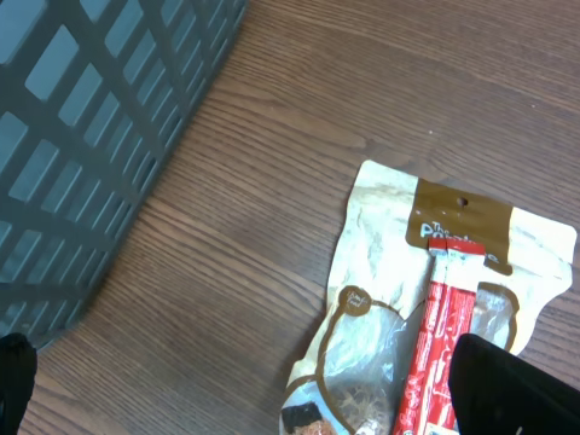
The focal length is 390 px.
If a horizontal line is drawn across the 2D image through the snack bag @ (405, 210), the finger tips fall below it.
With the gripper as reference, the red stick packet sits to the right.
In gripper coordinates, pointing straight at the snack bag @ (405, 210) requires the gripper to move down.
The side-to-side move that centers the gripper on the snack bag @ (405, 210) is 12.6 cm to the right.
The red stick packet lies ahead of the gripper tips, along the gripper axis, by 8.7 cm.
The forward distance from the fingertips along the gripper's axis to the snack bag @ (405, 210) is 19.4 cm.
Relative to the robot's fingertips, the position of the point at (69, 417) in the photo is lower.
